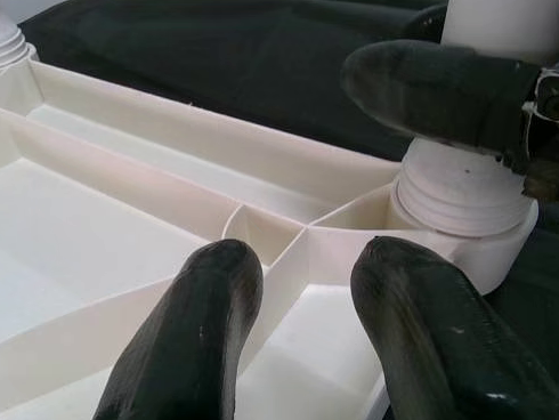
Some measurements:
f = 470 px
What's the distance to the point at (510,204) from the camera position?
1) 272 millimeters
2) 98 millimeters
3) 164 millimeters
3
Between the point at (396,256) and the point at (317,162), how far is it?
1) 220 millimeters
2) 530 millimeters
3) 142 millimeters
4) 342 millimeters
3
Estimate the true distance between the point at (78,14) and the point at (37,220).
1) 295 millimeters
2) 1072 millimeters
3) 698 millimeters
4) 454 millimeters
1
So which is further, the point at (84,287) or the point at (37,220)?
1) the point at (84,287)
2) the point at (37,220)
2
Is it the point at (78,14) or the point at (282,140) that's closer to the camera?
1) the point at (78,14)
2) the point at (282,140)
2
